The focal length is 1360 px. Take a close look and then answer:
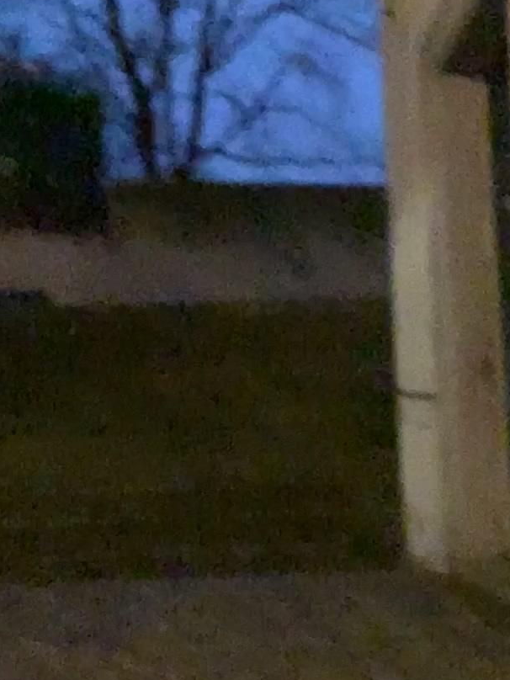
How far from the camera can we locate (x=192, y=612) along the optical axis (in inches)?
195

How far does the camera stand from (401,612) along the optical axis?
4.79 m

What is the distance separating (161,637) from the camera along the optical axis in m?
4.49

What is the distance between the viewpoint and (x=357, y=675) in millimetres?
3689
